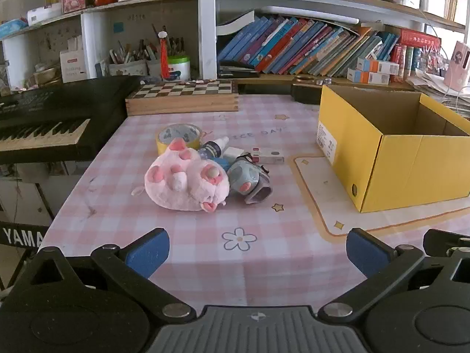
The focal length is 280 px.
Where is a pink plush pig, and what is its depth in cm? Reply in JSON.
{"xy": [184, 181], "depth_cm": 31.7}
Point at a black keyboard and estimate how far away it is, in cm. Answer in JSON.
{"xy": [67, 122], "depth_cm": 56.9}
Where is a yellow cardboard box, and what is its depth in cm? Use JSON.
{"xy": [396, 148], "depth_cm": 30.1}
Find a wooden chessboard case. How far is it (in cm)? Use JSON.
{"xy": [218, 95], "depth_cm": 63.9}
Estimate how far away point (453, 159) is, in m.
0.324
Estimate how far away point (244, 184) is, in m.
0.340
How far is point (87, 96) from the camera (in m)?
0.645
